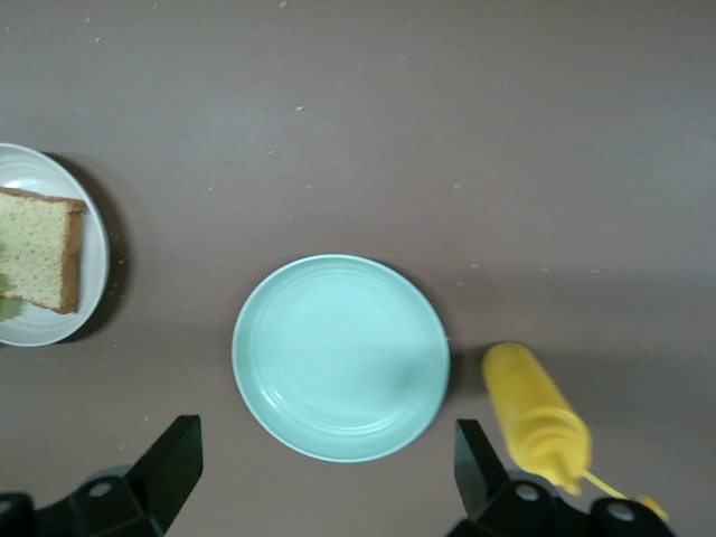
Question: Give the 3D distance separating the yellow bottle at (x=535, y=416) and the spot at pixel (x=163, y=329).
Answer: 14.0in.

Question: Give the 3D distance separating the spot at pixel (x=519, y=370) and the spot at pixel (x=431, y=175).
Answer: 7.0in.

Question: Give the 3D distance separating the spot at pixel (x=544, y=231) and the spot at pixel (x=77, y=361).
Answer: 19.2in.

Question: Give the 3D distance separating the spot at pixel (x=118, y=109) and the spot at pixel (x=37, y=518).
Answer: 15.9in.

